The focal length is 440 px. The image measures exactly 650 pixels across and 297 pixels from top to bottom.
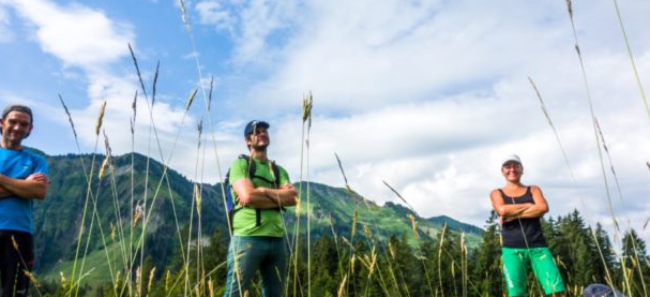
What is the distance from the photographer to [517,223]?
4828 mm

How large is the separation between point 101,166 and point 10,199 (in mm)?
1496

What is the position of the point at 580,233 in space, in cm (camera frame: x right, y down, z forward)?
(2705, 895, 4660)

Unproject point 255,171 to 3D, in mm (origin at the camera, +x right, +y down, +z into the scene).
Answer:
(-625, 202, 3915)

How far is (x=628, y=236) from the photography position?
9.28 feet

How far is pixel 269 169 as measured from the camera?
13.4 ft

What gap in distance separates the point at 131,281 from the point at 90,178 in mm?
926

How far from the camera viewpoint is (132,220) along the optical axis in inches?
88.4

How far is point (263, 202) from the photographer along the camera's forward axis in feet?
11.9

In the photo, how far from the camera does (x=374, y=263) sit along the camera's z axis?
8.50 ft

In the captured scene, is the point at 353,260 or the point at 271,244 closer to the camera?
the point at 353,260

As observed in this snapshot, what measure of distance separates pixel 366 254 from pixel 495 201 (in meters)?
2.70

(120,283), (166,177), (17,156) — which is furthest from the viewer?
(17,156)

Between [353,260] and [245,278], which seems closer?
[353,260]

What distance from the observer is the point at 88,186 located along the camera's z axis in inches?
96.5

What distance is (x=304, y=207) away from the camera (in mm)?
2660

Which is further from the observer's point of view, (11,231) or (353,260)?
(11,231)

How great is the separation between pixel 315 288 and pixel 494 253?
18.1 m

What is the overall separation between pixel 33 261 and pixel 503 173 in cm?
486

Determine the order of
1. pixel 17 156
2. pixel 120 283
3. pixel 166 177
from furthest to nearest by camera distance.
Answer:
pixel 17 156, pixel 120 283, pixel 166 177

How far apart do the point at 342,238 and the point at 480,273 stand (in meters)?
37.8

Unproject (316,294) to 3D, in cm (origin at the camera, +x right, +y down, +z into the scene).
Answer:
(-65, 1087, 3279)

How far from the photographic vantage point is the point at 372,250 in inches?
107
